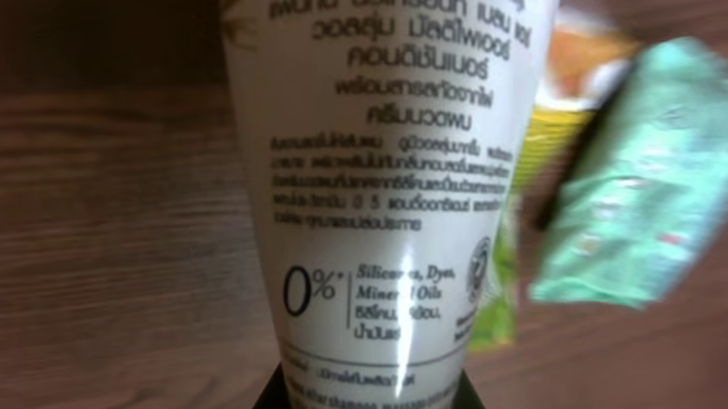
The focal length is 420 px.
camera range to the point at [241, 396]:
24.5 cm
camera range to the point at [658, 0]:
17.4 cm
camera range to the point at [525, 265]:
23.6 cm
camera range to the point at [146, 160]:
16.6 cm
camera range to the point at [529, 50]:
6.2 cm
